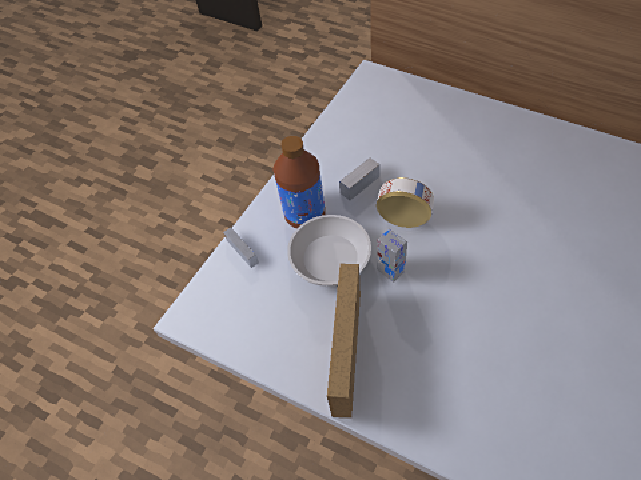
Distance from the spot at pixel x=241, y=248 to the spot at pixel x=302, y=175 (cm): 15
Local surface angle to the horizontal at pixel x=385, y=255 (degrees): 89
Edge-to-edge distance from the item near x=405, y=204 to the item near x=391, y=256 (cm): 6
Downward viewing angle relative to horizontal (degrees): 56
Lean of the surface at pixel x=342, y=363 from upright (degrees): 90
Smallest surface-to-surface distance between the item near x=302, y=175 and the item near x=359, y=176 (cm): 3
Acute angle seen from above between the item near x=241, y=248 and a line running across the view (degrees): 51
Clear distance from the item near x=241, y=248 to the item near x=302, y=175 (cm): 8
